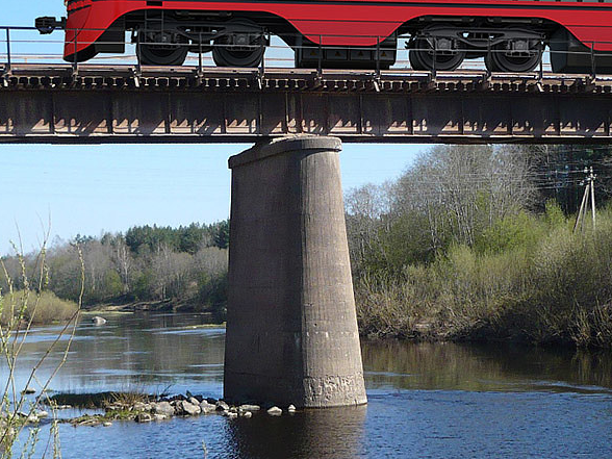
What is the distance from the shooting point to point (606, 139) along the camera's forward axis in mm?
27428

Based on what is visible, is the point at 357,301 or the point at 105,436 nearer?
the point at 105,436

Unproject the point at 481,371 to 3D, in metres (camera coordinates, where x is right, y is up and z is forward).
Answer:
(5.62, -4.53, 33.61)

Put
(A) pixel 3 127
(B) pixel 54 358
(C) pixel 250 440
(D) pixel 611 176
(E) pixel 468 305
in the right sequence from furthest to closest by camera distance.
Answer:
(D) pixel 611 176, (E) pixel 468 305, (B) pixel 54 358, (A) pixel 3 127, (C) pixel 250 440

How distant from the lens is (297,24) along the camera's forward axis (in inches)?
973

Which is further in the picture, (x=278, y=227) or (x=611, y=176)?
(x=611, y=176)

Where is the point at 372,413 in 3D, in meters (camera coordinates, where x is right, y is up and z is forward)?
(1.49, -4.14, 23.68)

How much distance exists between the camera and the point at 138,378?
31.1m

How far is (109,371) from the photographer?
3369 centimetres

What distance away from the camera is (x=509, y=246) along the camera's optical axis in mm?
53701

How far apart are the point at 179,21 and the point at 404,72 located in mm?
5447

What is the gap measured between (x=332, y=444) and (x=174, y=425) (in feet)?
14.3

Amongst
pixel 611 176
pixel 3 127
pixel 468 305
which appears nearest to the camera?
pixel 3 127

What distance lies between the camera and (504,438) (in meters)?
20.2

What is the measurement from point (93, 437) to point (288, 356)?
4.95 m

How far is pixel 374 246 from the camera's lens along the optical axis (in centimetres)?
6347

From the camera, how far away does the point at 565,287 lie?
43.2 metres

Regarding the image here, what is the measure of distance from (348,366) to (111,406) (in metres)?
5.41

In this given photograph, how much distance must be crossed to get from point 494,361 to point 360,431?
16.8 meters

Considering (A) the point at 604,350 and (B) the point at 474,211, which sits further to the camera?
(B) the point at 474,211

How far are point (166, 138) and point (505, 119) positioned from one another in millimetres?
8491

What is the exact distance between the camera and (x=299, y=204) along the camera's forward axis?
933 inches

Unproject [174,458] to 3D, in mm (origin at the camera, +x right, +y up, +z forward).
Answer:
(-2287, -3985, 18421)
